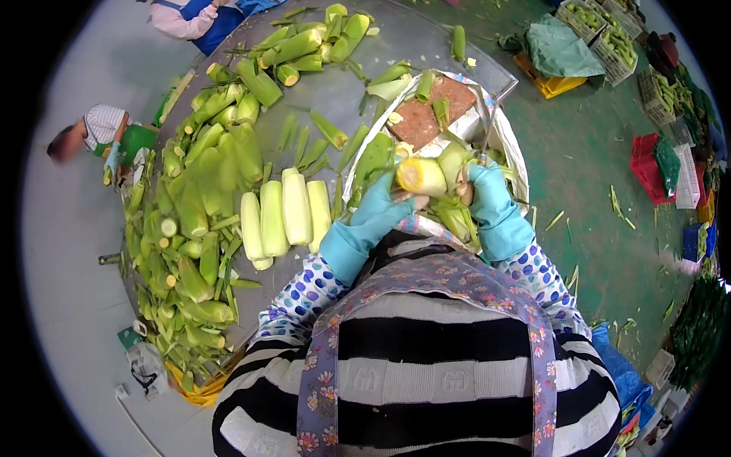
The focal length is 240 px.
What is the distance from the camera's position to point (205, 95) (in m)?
0.561

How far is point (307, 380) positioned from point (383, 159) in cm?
47.5

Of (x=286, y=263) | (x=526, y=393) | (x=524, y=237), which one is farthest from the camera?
(x=286, y=263)

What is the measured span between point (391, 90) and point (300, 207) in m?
0.379

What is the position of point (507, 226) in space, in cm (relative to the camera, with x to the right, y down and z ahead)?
(19.4, -0.3, 31.4)

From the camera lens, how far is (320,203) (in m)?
0.562

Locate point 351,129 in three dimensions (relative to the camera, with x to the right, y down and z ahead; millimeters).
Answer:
(-75, -269, 597)

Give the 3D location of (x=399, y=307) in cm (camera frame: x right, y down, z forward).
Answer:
(1.7, 6.6, 18.7)

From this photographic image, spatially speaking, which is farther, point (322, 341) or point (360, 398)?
point (322, 341)

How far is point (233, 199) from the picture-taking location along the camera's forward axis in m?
0.678

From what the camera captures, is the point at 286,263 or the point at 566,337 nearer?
the point at 566,337

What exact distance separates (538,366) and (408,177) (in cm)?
28.1

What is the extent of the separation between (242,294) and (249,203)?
0.350m

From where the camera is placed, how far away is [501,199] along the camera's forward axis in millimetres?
314

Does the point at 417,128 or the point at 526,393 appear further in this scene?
the point at 417,128

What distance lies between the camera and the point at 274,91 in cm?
60.0

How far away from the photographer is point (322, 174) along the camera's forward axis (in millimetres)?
617

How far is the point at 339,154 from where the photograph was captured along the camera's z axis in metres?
0.605

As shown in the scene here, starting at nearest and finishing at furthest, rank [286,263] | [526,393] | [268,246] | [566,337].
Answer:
[526,393], [566,337], [268,246], [286,263]

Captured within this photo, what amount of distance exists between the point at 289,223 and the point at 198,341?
832mm

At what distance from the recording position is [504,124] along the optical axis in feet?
1.684

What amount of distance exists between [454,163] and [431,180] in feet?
0.151

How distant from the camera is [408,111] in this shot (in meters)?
0.530
